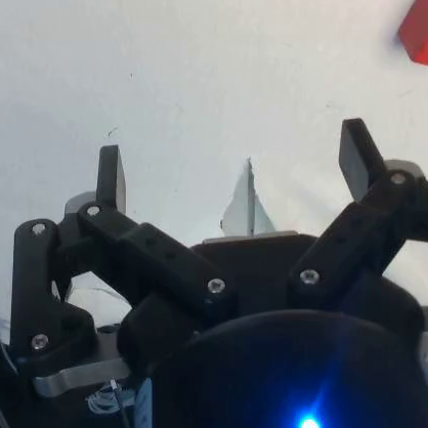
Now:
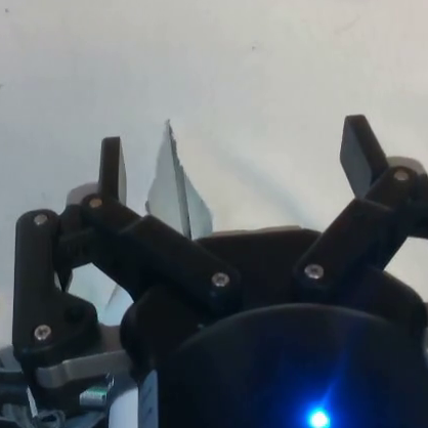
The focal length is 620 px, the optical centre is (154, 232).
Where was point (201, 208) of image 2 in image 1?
[267, 226]
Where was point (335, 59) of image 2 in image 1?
[394, 116]
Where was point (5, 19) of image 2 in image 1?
[128, 80]
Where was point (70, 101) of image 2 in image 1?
[169, 142]
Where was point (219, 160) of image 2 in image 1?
[287, 189]
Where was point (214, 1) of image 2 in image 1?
[301, 71]
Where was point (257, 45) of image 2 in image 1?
[331, 104]
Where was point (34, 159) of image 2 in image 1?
[131, 184]
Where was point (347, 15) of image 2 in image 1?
[408, 84]
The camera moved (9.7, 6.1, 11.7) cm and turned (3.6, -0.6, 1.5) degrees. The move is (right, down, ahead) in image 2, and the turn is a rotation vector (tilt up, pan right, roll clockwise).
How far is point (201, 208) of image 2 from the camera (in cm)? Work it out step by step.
Same point in image 1: (267, 226)
Lens distortion: small
Corrected for the turn = (267, 226) rotated by (-3.6, 0.6, -1.5) degrees = (274, 262)
Parallax in x = 274 - 201 = 73 px
Pixels from centre = 274 - 154 = 120 px
Depth = (focal length * move right - pixels from centre * move ahead) / parallax = (620 * 9.7 - 120 * 11.7) / 73 = (6014 - 1404) / 73 = 4610 / 73 = 63.2 cm
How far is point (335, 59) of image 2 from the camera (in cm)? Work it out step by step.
Same point in image 1: (394, 116)
Lens distortion: small
Corrected for the turn = (394, 116) rotated by (-3.6, 0.6, -1.5) degrees = (396, 149)
Parallax in y = 149 - 59 = 90 px
Pixels from centre = 149 - 232 = -83 px
Depth = (focal length * move down - pixels from centre * move ahead) / parallax = (620 * 6.1 - (-83) * 11.7) / 90 = (3782 - (-971.1)) / 90 = 4753.1 / 90 = 52.8 cm
